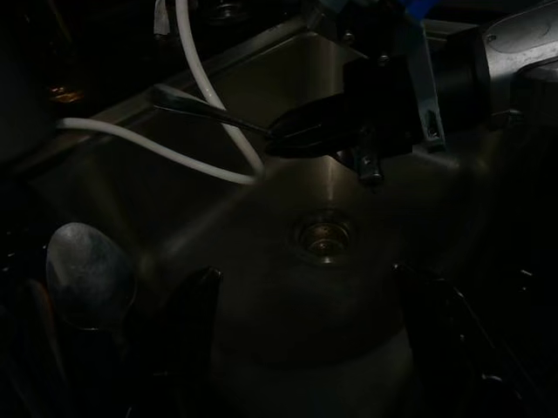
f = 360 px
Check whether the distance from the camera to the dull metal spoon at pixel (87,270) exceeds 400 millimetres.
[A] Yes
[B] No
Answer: [B] No
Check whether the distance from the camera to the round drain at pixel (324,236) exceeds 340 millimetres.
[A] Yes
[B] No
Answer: [A] Yes
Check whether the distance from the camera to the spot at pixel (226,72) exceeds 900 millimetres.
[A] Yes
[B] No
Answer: [B] No
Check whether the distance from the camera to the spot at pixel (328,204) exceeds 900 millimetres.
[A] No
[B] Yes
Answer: [A] No
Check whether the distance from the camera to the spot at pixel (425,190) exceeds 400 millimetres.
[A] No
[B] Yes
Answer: [B] Yes
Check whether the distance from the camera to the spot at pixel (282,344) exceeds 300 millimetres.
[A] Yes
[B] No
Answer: [A] Yes
